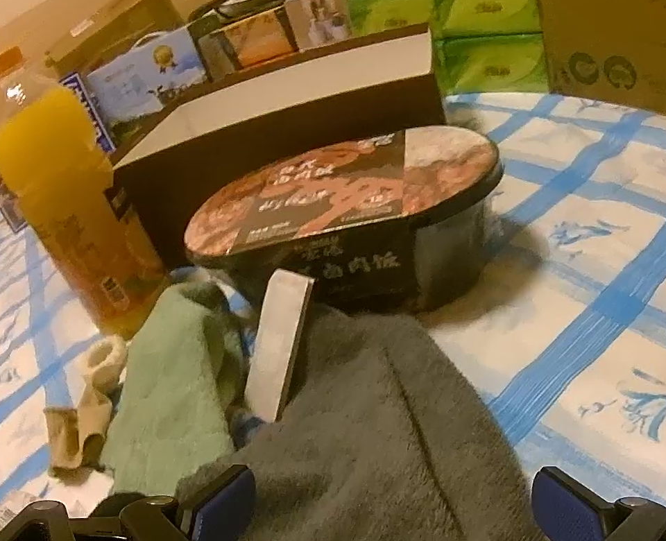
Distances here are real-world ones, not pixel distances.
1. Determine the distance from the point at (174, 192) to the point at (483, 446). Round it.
36 centimeters
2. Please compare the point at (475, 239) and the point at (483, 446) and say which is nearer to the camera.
I'd say the point at (483, 446).
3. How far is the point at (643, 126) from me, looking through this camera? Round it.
That's 44 centimeters.
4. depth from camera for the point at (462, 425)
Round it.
The depth is 21 centimeters.
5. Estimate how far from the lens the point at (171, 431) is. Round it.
Looks like 26 centimeters.
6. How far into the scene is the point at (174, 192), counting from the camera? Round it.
That's 45 centimeters.
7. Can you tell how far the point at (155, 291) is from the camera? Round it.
45 centimeters.
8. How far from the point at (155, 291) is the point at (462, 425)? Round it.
32 centimeters
